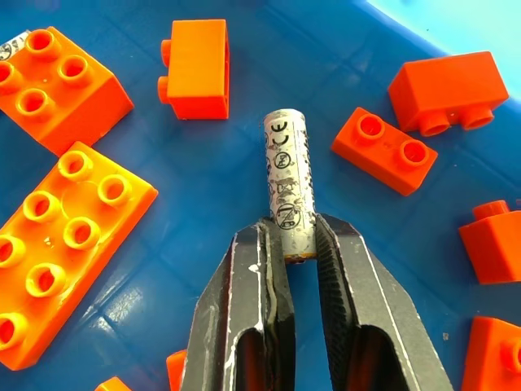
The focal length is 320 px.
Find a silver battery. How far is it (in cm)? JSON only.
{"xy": [286, 171], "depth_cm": 9.5}
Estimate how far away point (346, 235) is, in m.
0.077
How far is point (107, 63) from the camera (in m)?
0.124
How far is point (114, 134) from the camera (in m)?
0.114
